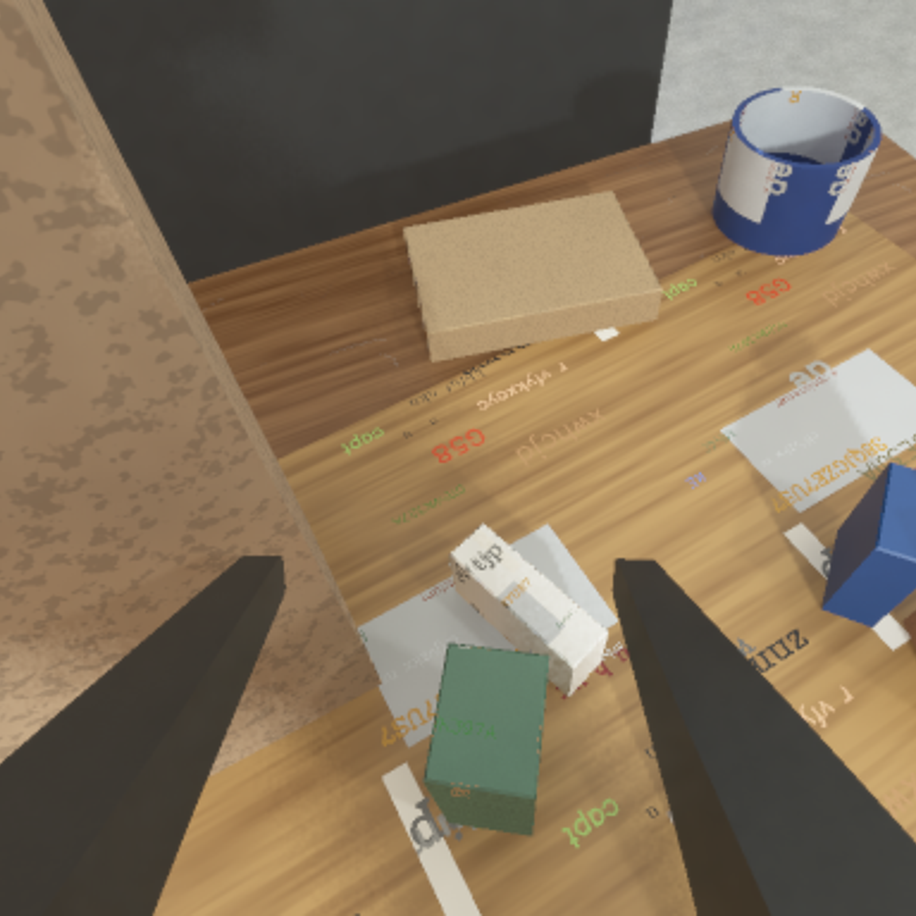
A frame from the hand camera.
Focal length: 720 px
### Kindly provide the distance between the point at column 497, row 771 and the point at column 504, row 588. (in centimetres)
8.0 centimetres

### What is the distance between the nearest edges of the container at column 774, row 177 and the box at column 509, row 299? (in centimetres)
5.6 centimetres

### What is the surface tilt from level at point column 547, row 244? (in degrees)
0°

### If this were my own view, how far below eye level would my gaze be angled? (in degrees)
56°

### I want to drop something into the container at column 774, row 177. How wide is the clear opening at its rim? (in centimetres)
6.5 centimetres

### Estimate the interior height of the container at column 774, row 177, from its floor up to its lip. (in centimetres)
4.9 centimetres

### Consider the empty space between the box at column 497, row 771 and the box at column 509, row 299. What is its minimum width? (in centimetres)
17.2 centimetres

